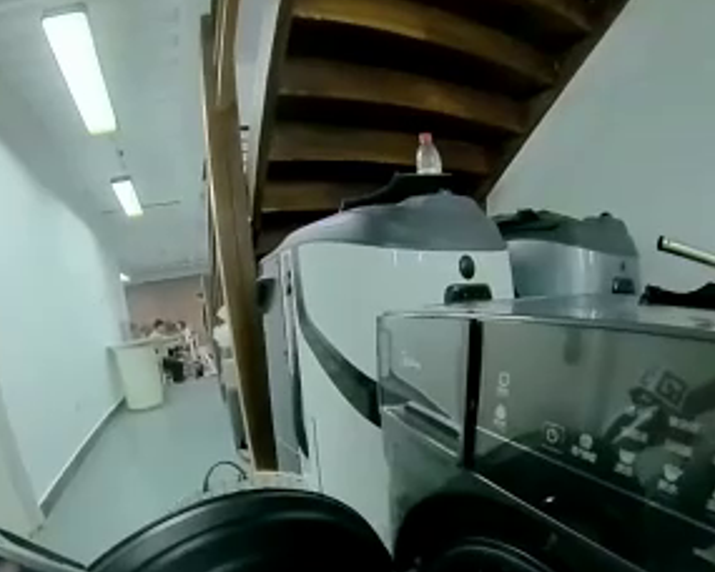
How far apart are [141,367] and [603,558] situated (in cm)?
411.1

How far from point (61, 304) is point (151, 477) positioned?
1.717 meters

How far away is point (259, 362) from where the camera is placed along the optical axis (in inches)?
66.84

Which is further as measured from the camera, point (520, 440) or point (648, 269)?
point (648, 269)

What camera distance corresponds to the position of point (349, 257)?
2.657 ft

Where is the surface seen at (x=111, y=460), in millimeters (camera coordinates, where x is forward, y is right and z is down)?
(2107, -1712, 1088)

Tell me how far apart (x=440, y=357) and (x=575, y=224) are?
111.0cm

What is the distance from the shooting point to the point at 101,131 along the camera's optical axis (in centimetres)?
235.1

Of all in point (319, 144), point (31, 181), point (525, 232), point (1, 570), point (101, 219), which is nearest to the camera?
point (1, 570)

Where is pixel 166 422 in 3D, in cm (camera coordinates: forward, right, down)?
(284.2, -163.6, 107.7)

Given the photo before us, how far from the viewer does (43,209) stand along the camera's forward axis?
2.611 metres

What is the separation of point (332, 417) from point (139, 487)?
5.399ft

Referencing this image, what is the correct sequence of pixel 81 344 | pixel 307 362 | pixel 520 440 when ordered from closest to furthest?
pixel 520 440, pixel 307 362, pixel 81 344

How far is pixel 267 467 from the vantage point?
1661 mm

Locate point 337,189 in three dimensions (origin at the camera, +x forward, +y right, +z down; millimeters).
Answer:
(1881, -92, -462)

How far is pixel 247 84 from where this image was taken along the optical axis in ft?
5.950

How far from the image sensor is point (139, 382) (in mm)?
3457

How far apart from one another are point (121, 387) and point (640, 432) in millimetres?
4473

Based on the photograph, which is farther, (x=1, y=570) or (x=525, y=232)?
(x=525, y=232)

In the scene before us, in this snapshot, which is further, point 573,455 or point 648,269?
point 648,269

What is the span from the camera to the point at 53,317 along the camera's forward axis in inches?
94.87

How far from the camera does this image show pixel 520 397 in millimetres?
256

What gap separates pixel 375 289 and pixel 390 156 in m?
1.144
